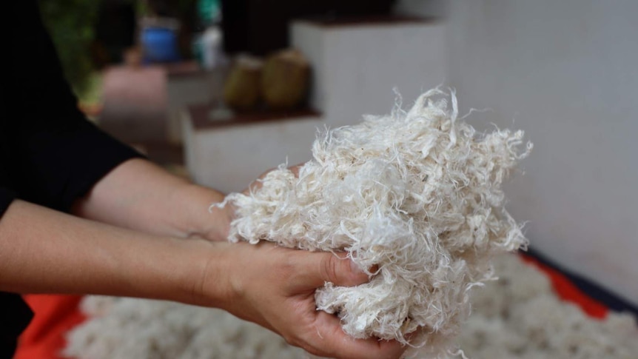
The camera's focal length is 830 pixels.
**Looking at the white fibre bundle located at (395, 217), how wide is it in millimetres?**
Looks like 250 mm.

